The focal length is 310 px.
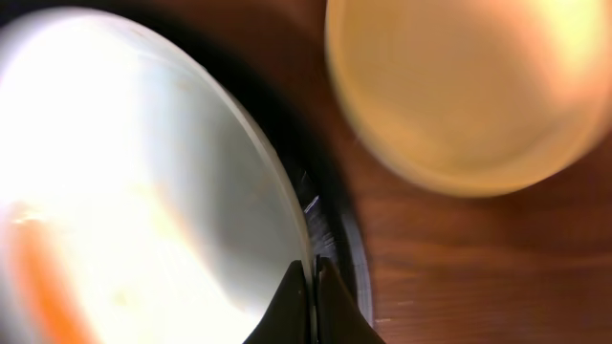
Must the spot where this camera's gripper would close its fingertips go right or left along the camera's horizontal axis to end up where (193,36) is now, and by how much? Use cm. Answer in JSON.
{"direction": "left", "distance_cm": 6.2}

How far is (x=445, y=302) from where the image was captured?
0.663 ft

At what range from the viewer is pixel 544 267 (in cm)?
20.8

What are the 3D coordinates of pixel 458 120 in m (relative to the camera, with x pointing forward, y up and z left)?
(0.190, 0.031, -0.096)

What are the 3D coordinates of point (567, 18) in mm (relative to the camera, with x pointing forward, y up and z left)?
(191, 94, -164)

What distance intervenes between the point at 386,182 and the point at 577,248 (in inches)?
5.64

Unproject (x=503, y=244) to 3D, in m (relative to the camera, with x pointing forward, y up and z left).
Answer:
(0.205, -0.049, -0.133)

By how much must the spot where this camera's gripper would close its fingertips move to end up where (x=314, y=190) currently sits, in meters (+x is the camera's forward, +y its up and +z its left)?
(0.092, 0.023, -0.007)

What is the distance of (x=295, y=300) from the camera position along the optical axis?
0.233 ft

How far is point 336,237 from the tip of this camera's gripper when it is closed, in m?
0.097

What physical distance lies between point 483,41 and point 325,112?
0.351ft

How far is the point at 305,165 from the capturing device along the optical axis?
186 millimetres

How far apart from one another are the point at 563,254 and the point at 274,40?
0.782ft

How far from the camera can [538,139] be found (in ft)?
0.631

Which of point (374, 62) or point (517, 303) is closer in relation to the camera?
point (374, 62)

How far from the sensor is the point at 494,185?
0.621ft

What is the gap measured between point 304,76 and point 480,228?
0.494ft

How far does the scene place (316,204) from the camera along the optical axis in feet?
0.615

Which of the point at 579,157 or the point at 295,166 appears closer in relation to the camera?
the point at 295,166

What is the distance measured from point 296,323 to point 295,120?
137 millimetres

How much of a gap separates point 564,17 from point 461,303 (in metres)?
0.192

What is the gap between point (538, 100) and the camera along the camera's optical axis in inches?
7.61

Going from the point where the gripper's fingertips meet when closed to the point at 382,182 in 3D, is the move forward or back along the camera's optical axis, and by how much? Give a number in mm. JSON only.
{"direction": "forward", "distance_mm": 100}

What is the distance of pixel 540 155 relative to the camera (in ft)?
0.627
